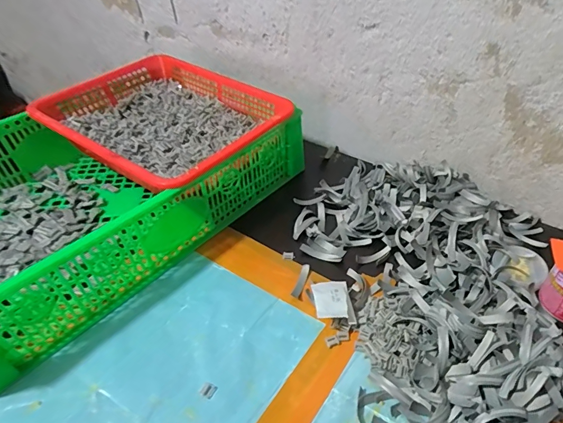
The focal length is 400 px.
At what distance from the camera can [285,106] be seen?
0.564 metres

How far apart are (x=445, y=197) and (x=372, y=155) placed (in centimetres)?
16.9

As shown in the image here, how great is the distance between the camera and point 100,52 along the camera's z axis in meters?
1.036

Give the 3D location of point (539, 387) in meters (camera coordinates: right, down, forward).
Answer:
(0.230, 0.157, 0.311)

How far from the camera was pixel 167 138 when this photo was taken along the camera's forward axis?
63.6 centimetres

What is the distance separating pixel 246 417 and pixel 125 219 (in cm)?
22.7

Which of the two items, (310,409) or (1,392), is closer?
(310,409)

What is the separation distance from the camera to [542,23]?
0.414 meters

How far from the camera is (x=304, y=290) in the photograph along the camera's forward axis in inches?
18.05

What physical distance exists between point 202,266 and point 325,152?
303 mm

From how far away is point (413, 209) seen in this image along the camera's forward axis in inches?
20.40

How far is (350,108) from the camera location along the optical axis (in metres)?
0.635

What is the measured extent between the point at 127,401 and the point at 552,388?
392 millimetres

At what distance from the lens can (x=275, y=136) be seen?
1.883 ft

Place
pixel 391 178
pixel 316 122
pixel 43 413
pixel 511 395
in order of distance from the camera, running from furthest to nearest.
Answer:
pixel 316 122, pixel 391 178, pixel 43 413, pixel 511 395

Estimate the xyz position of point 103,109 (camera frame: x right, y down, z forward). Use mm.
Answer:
(-257, -147, 664)

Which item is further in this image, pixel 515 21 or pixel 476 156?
pixel 476 156

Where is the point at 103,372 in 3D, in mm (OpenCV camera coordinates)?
(-166, 156, 401)

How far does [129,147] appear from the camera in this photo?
61.9 cm

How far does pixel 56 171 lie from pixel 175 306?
313 millimetres

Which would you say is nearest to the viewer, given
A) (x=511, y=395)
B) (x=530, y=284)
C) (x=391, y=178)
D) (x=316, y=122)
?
(x=511, y=395)

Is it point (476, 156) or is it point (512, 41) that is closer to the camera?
point (512, 41)

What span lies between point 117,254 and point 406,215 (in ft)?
1.159
